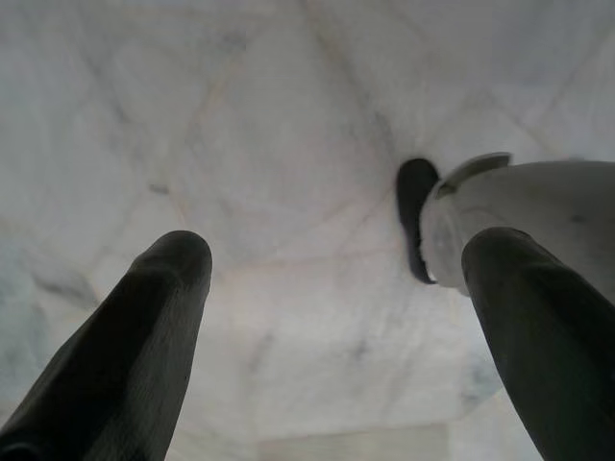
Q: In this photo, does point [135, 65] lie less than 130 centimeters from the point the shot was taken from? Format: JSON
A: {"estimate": true}
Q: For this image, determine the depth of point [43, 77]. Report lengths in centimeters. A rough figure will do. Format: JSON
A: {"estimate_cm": 54}
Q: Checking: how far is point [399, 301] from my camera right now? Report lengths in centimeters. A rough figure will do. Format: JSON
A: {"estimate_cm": 59}
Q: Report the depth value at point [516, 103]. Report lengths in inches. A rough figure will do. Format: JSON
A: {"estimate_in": 21}
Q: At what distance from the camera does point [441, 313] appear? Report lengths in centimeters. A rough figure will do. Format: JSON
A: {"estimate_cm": 59}
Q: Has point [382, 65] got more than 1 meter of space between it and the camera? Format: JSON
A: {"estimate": false}
